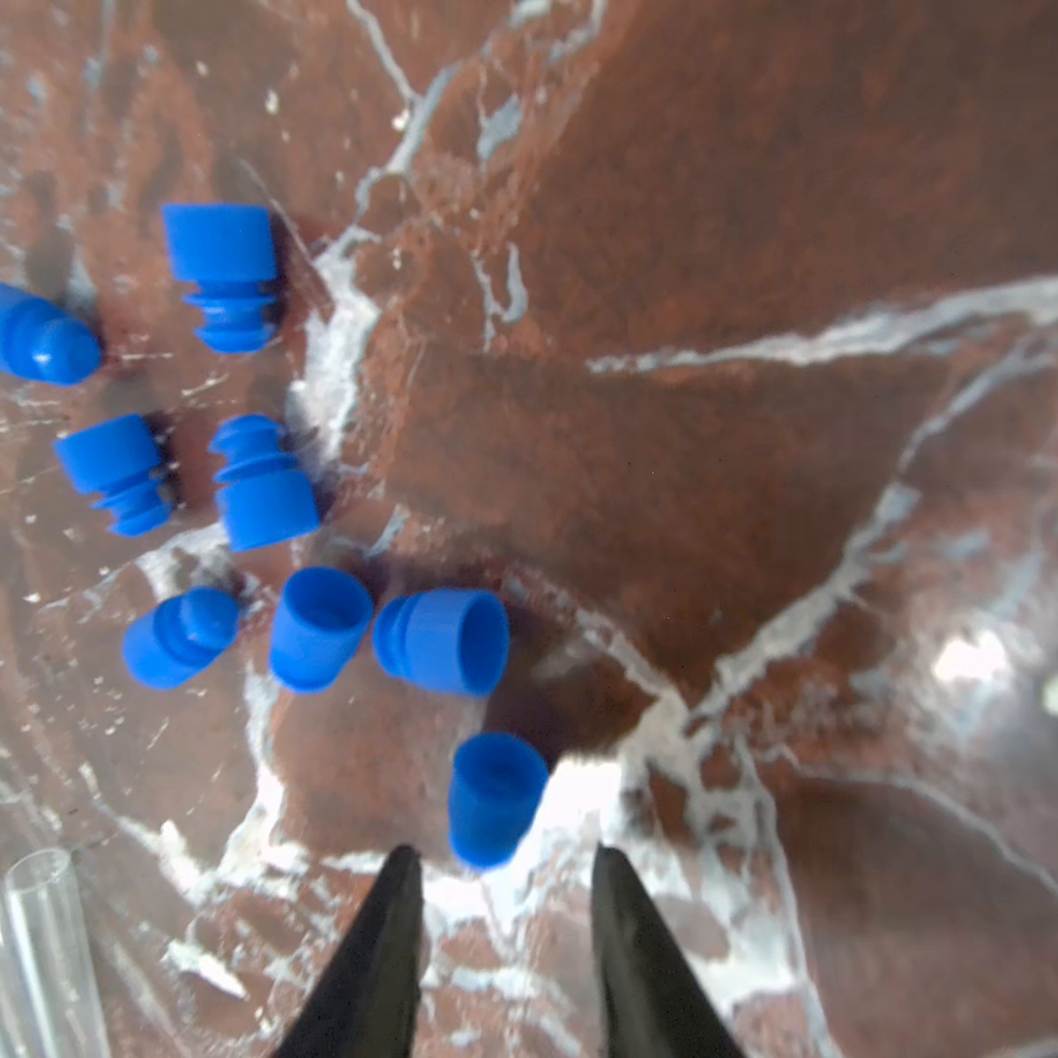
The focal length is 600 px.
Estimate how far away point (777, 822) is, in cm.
9.4
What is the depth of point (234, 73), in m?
0.095
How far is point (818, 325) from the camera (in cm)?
7.5
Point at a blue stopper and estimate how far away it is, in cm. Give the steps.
Position in the image: (219, 236)
Edge pixels: (187, 282), (276, 268)
Size in pixels = √((276 - 187)² + (282 - 268)²) = 90 px
True size ≈ 1.3 cm
Depth = focal length × true size / size in pixels = 600 × 1.3 / 90 = 8.7 cm
